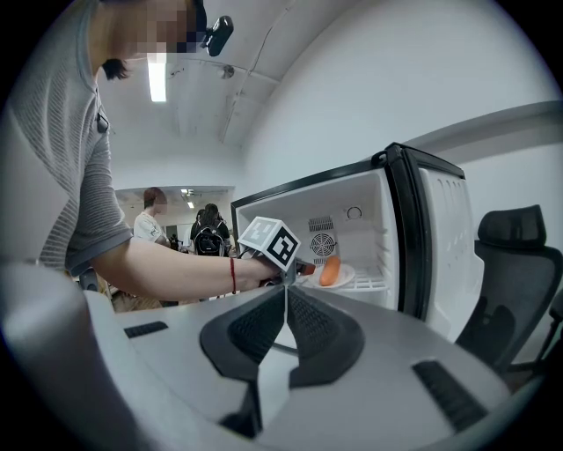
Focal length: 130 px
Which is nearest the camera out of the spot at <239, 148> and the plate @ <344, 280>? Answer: The plate @ <344, 280>.
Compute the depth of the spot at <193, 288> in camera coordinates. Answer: 17.4 cm.
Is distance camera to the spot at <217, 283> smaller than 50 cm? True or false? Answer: True.
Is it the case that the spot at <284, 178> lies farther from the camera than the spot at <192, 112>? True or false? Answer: False.
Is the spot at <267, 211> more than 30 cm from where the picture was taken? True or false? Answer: True.
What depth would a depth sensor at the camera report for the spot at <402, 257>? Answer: 17.3 cm.
